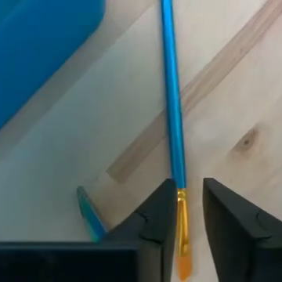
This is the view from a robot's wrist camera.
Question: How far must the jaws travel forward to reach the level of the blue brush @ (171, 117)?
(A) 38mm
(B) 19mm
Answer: (A) 38mm

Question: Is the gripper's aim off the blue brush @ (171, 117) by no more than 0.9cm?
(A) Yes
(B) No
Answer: (B) No

